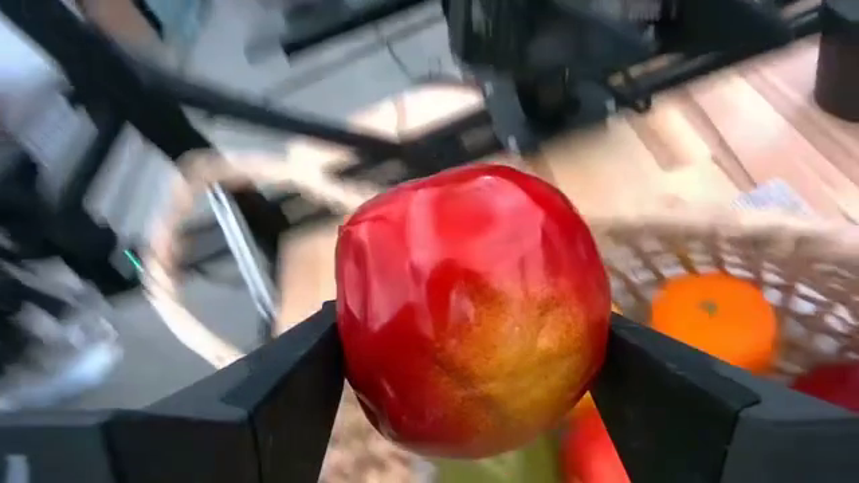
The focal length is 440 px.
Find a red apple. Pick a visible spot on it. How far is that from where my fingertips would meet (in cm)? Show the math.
Where the fingertips would meet: at (468, 318), depth ≈ 10.9 cm
Red apple: at (473, 309), depth ≈ 7.8 cm
Ahead = object depth - fingertip depth = 7.8 - 10.9 = -3.1 cm
Right of the fingertips ≈ -0.2 cm
Down from the fingertips ≈ -0.7 cm
Distance = √(ahead² + right² + down²) = √((-3.1)² + (-0.2)² + (-0.7)²) = 3.2 cm
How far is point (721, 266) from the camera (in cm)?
29.6
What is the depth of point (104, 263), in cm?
55.0
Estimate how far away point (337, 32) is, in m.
0.73
